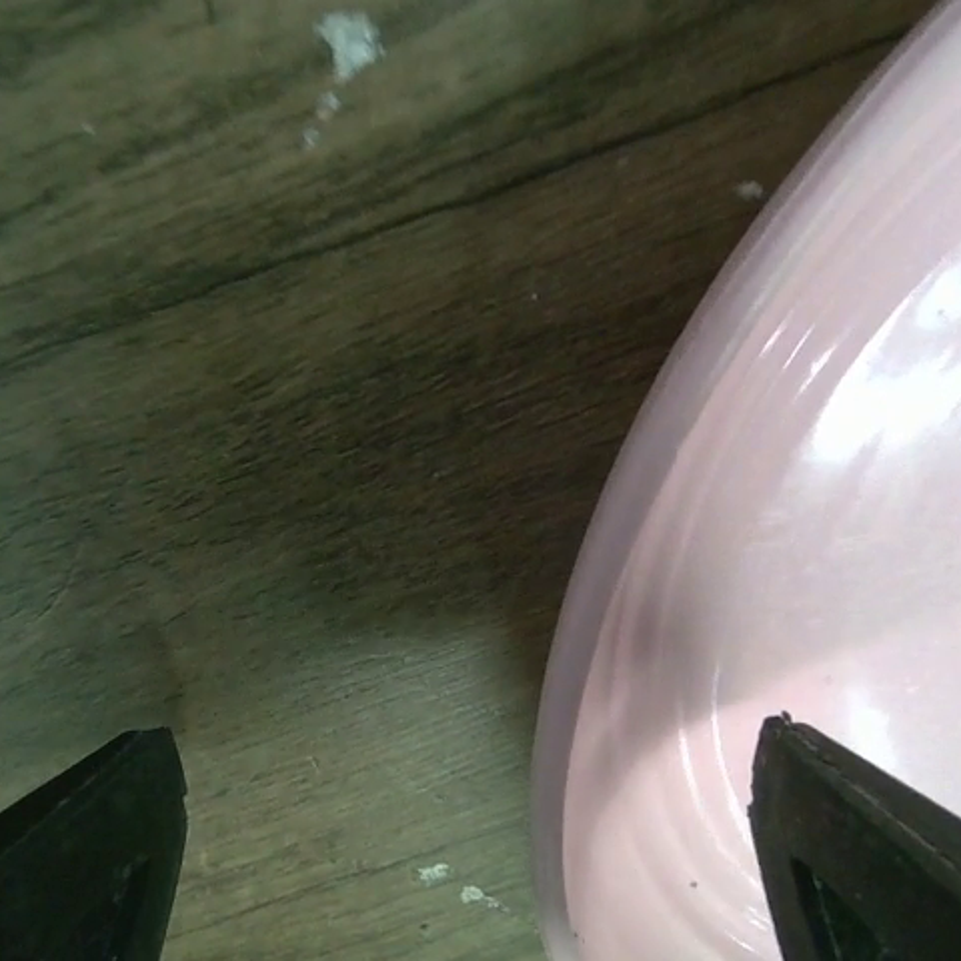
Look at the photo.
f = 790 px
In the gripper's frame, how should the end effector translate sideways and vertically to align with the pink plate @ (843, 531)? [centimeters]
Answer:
4.5 right / 2.7 up
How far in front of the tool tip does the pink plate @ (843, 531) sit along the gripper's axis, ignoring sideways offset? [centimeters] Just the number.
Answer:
1.2
